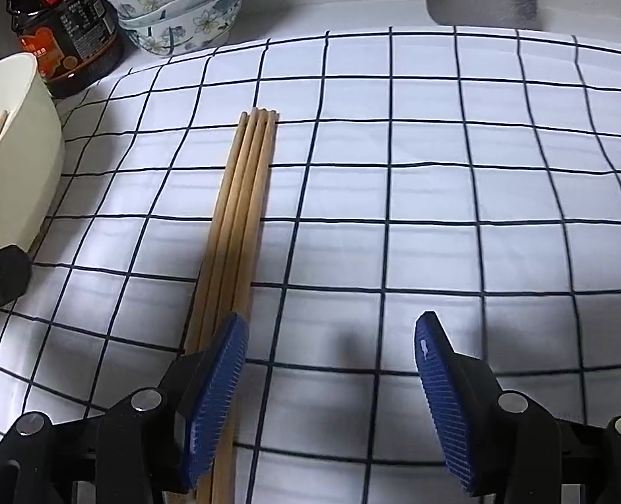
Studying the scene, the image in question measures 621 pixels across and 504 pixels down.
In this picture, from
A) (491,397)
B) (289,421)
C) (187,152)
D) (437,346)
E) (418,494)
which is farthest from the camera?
(187,152)

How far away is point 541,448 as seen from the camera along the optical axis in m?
0.061

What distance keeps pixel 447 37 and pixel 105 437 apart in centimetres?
29.4

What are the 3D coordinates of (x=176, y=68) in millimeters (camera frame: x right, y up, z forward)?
(-110, 147, 293)

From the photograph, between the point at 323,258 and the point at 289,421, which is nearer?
the point at 289,421

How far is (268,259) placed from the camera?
0.672ft

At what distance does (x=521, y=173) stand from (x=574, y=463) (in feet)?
0.589

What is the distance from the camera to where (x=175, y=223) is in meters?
0.228

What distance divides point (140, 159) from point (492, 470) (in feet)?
0.905

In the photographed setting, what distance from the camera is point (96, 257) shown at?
22.6 centimetres

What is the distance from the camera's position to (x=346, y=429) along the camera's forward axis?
6.15 inches

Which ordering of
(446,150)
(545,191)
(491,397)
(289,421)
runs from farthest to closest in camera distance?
(446,150)
(545,191)
(289,421)
(491,397)

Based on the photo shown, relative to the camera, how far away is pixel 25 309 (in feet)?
0.705

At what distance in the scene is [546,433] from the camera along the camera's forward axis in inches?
2.53

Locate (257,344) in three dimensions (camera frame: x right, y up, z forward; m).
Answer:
(-0.024, -0.042, 0.183)

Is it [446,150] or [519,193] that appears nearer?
[519,193]

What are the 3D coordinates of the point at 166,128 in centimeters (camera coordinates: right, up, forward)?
(-10.7, 9.0, 27.8)

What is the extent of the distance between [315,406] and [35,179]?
22.7 centimetres

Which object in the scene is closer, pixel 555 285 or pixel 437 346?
pixel 437 346

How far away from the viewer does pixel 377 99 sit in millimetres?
252

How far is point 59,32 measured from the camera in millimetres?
290

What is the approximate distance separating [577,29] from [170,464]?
432mm

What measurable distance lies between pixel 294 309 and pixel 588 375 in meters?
0.141
